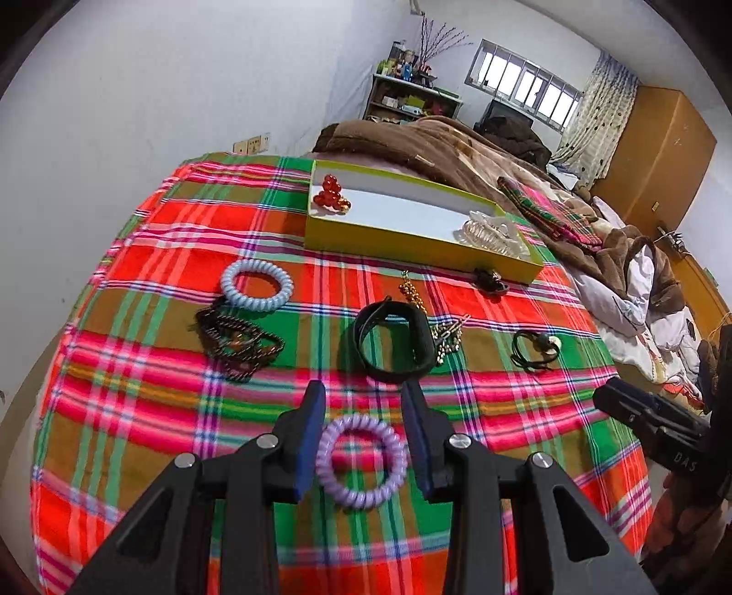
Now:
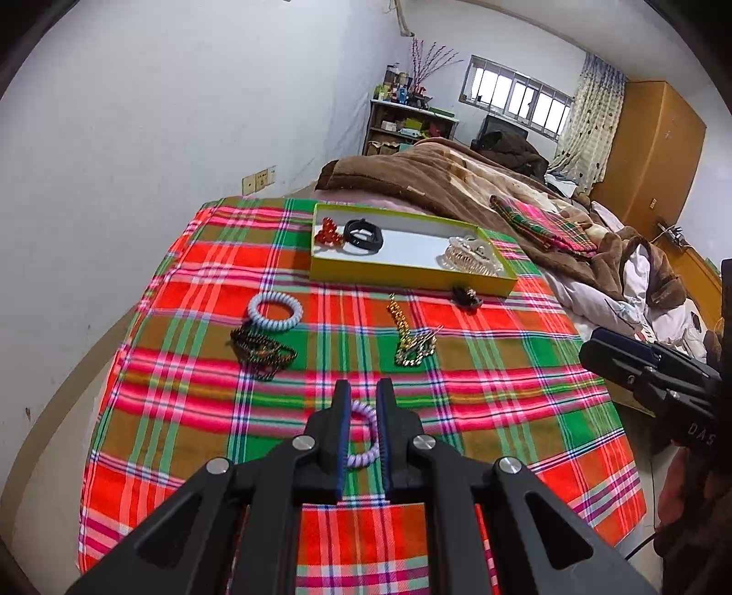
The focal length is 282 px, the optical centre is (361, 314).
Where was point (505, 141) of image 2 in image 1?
[509, 127]
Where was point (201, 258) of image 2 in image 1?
[171, 218]
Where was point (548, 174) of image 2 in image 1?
[550, 164]
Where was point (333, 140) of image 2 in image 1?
[332, 112]
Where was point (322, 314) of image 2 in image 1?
[318, 291]
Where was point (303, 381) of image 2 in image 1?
[291, 384]
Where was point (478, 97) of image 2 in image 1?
[485, 81]
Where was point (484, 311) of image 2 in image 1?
[508, 299]
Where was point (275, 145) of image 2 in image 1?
[271, 111]
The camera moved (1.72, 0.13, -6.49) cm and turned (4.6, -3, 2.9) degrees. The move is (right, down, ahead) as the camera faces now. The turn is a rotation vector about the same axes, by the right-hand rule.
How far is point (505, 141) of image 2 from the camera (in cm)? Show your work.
In image 1: (509, 127)
Lens distortion: too large to triangulate
Estimated depth ≈ 175.8 cm
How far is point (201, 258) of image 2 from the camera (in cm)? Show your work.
In image 1: (171, 218)
Lens distortion: too large to triangulate
Estimated depth ≈ 30.5 cm
